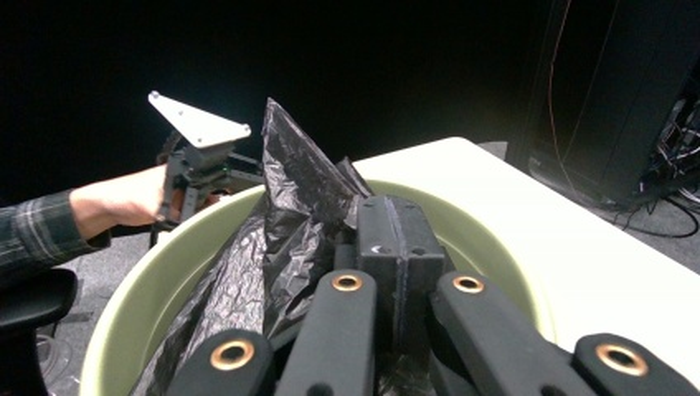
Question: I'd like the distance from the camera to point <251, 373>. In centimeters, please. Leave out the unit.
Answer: 5.1

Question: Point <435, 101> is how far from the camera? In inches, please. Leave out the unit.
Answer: 57.6

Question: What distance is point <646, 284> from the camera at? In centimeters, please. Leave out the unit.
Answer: 41.7

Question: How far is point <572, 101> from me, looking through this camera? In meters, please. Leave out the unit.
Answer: 1.486

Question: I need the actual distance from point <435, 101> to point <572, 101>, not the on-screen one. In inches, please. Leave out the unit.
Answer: 22.8

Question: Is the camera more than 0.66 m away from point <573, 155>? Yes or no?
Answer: yes

